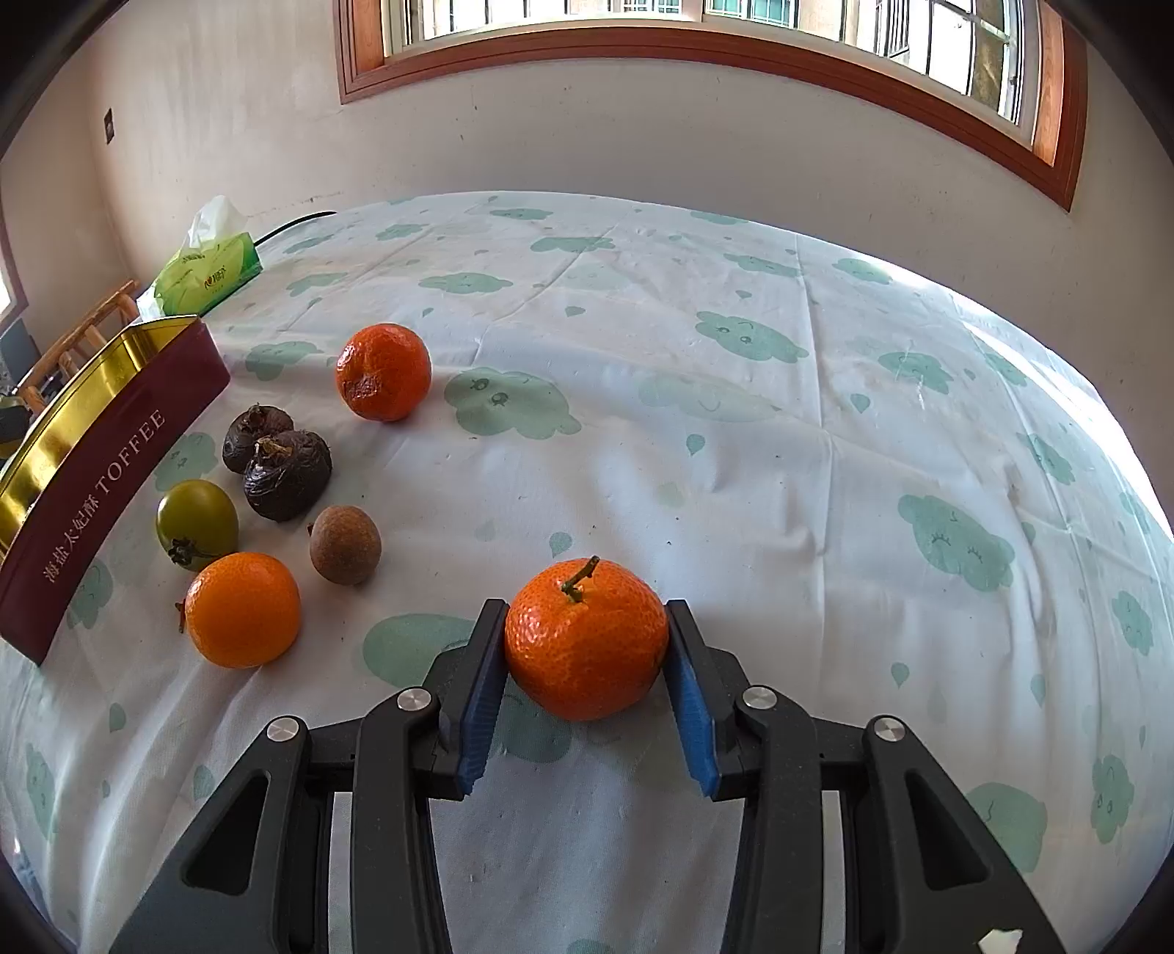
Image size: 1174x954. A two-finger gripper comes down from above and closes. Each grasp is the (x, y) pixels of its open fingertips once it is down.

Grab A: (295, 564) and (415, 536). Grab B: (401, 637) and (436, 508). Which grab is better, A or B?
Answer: A

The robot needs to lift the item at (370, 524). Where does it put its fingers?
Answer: [[299, 599], [404, 514]]

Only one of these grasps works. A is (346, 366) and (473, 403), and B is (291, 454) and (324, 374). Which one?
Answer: A

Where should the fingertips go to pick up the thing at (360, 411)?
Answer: [[326, 417], [453, 369]]

